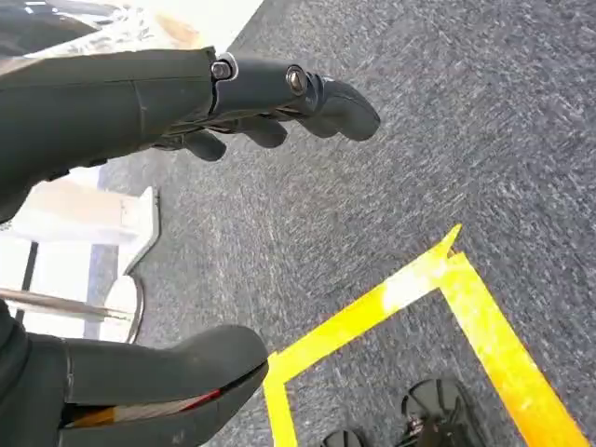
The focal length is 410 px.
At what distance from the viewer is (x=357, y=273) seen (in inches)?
37.26

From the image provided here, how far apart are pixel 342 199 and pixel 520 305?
495mm

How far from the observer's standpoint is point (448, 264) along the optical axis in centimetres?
80.1

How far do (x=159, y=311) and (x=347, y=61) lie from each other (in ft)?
3.848

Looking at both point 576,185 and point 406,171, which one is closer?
point 576,185

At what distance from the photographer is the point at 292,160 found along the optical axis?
130.8 cm

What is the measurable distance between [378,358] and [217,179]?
1.056 m

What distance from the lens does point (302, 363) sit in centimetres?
95.7

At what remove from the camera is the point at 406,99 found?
1048 millimetres

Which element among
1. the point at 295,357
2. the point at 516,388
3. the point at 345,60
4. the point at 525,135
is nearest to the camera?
the point at 516,388

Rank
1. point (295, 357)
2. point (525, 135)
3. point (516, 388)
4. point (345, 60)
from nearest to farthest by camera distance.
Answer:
point (516, 388), point (525, 135), point (295, 357), point (345, 60)

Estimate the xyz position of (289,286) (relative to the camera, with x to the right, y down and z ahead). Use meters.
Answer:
(-0.026, 0.169, 1.095)

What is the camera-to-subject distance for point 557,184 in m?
0.724

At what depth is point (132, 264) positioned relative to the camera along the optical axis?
202.0 cm

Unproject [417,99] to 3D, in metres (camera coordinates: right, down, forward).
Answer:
(0.290, -0.304, 1.021)

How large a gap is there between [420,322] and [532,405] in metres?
0.217

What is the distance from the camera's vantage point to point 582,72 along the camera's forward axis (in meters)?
0.768

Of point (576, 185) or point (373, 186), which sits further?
point (373, 186)

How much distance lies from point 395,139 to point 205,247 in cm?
82.1

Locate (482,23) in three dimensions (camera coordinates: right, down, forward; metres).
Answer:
(0.422, -0.459, 0.968)

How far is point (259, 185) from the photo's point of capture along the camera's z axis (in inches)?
55.17

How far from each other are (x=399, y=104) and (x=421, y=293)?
503mm
